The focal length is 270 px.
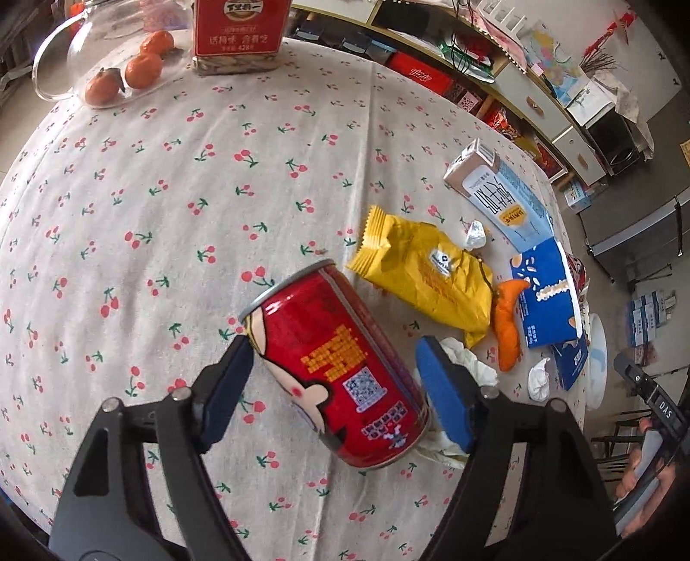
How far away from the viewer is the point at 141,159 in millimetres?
140

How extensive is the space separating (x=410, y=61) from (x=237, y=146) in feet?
3.579

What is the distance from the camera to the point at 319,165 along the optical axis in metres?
0.179

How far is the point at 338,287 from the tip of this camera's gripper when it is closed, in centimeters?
4.2

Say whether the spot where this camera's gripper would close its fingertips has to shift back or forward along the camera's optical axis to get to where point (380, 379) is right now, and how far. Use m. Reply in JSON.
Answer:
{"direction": "back", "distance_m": 0.038}

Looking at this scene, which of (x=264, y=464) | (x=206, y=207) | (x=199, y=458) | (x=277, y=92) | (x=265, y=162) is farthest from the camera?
(x=277, y=92)

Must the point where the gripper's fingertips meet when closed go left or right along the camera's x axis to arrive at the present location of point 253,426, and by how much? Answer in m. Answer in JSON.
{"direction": "left", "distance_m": 0.041}

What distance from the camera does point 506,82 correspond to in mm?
714

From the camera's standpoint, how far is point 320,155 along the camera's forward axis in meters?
0.183

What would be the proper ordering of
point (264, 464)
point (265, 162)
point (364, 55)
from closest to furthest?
point (264, 464), point (265, 162), point (364, 55)

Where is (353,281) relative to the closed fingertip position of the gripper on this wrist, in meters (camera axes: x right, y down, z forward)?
(0.012, -0.029, 0.028)

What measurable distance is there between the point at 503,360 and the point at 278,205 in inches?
8.06

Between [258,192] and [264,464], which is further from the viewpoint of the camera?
[258,192]

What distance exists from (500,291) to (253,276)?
182 millimetres

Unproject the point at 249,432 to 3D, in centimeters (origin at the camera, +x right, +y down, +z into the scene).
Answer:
(-4.3, 8.3, 11.3)

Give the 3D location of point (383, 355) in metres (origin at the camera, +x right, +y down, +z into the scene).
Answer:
(0.019, 0.032, 0.097)

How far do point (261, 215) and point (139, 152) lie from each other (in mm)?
111

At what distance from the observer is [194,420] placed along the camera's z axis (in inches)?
2.43

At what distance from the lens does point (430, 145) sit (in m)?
0.239

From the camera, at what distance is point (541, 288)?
0.616 ft

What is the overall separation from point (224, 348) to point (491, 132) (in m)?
0.429

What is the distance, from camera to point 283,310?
91 millimetres

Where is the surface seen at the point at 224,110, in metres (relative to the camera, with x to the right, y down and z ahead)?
(-0.088, -0.130, 0.173)

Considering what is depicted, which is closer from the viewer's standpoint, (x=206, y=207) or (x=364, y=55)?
(x=206, y=207)

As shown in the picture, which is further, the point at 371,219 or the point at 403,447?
the point at 371,219

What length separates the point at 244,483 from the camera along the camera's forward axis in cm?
10.1

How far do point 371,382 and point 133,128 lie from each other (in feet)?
0.788
